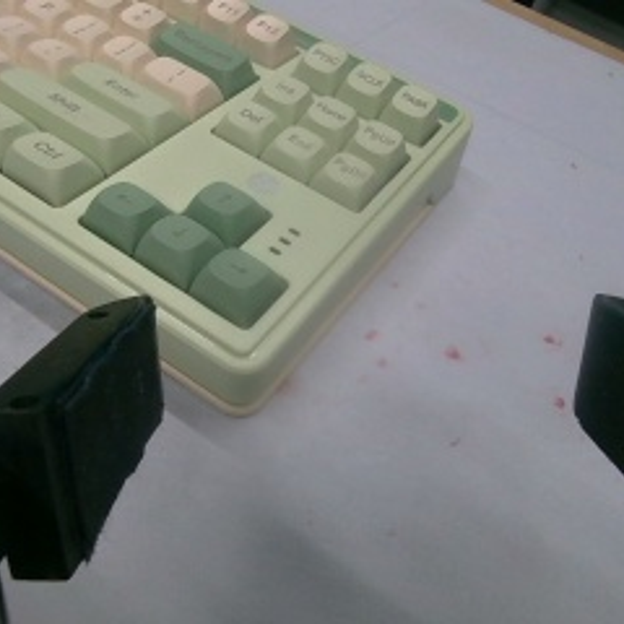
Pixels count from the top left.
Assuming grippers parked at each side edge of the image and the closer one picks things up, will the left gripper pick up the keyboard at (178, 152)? Yes
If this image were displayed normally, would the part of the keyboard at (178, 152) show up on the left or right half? Left
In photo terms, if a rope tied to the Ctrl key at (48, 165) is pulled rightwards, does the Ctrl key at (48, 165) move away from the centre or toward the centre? Toward the centre
